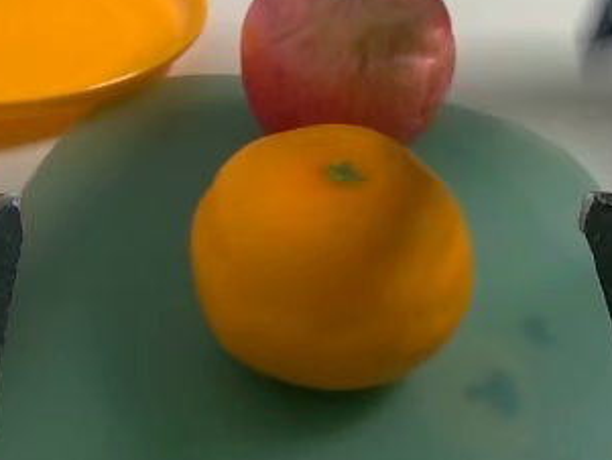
more distant of the orange at (328, 257) / the apple at (350, 43): The apple.
width across the orange at (328, 257): 2.8 in.
real distance the apple at (350, 43) to the orange at (328, 257): 3.8 in.
